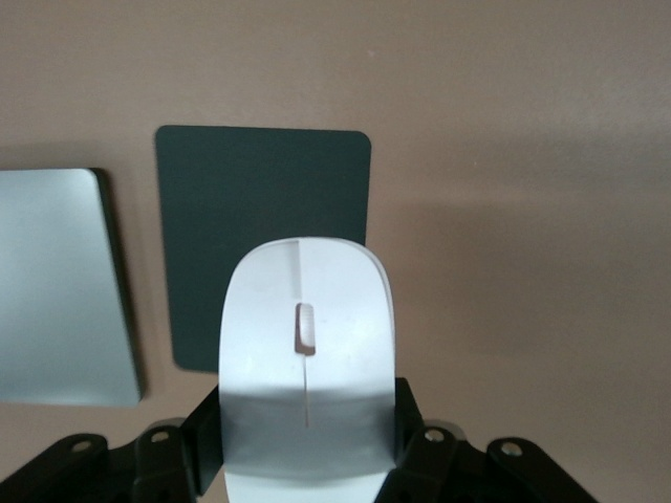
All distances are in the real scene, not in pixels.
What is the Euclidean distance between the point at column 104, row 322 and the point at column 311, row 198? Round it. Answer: Approximately 21 cm.
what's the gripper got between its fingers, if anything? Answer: a white computer mouse
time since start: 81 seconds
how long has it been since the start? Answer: it's been 81 seconds since the start.
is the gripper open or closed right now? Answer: it's partly open, with its black fingers spread to either side of something.
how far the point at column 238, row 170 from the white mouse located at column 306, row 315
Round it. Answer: Approximately 20 cm.
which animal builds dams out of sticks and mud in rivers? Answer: the beaver
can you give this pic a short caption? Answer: robot gripper over a tan desk
